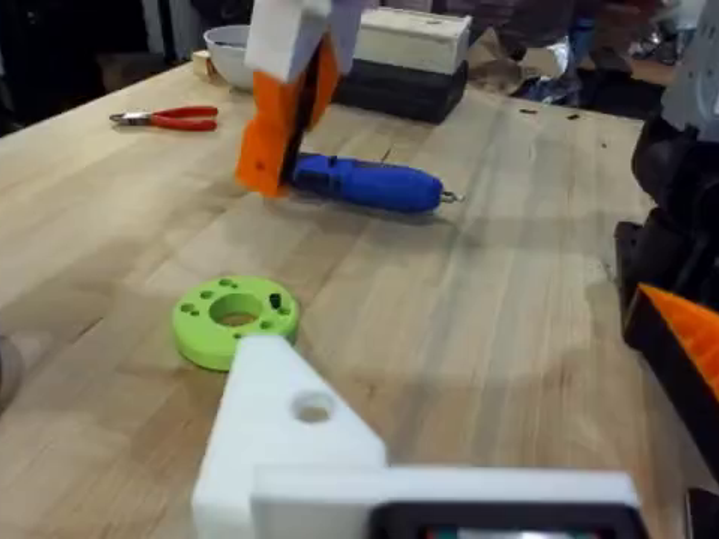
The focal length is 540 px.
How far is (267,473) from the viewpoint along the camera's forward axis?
104 millimetres

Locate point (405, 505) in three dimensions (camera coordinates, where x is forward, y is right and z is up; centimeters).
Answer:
(9.9, 0.8, -4.3)

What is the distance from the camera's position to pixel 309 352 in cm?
39.7

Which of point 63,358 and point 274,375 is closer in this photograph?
point 274,375

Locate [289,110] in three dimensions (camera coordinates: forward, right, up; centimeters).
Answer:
(37.0, -4.6, 10.7)

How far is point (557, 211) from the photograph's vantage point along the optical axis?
0.595 m

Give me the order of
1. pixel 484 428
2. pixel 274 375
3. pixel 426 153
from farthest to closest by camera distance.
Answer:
pixel 426 153 → pixel 484 428 → pixel 274 375

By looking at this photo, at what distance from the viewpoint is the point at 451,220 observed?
56.5cm

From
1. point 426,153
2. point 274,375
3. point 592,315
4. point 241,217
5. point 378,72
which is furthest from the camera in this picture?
point 378,72

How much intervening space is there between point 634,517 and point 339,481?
0.059m

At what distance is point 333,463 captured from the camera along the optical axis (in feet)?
0.393

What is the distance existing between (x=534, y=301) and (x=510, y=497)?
38.3 centimetres

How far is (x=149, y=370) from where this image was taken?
0.374 metres

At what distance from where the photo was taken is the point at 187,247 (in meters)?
0.495

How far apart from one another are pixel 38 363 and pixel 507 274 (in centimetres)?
37.4

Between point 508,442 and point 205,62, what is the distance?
77.6 centimetres

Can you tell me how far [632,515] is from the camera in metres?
0.104

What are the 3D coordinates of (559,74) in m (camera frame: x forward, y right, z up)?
(1.488, 0.552, 0.538)

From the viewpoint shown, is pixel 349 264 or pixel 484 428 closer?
pixel 484 428

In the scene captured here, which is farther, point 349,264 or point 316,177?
point 316,177

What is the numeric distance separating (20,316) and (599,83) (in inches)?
61.38

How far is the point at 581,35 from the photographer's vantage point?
158.7 centimetres

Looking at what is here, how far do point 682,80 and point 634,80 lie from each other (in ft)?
4.563
